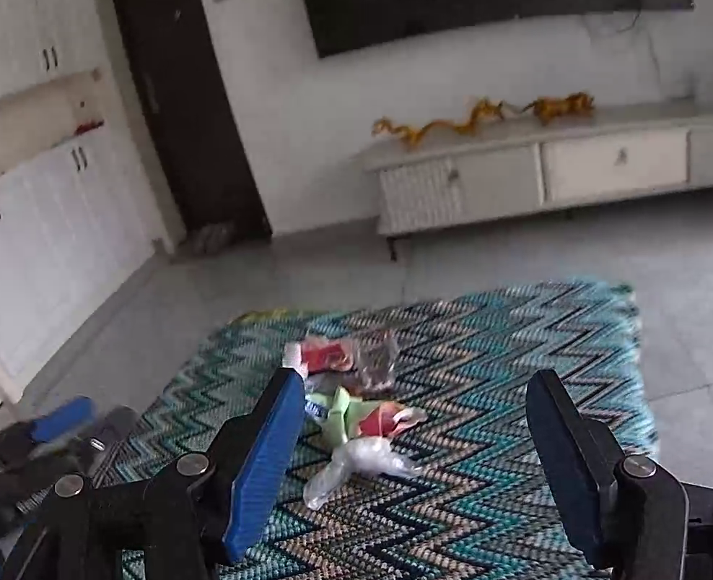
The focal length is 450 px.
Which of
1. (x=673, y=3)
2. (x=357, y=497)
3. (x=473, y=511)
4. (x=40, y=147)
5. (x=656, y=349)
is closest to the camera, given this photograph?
(x=473, y=511)

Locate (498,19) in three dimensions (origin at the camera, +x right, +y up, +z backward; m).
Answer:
(0.498, 0.996, -1.366)

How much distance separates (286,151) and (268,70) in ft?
1.206

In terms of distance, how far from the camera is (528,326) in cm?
47.9

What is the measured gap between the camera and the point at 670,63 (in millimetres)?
1300

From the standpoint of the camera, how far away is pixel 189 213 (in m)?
2.858

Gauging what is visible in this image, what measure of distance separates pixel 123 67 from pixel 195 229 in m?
1.223

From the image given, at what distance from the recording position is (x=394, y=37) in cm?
147.7

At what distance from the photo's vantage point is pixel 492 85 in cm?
152.8

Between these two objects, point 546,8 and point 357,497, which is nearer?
point 357,497

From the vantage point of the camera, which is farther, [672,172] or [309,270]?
[309,270]

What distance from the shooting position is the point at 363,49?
1.554 m

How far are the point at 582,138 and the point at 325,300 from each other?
1.093 metres

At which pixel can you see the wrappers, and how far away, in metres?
[359, 408], 0.417 metres

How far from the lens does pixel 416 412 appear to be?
1.389ft

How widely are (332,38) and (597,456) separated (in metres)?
1.749

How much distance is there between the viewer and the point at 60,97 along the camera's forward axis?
2.137 m

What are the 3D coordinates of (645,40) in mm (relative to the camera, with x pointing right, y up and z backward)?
(1119, 987, -1286)
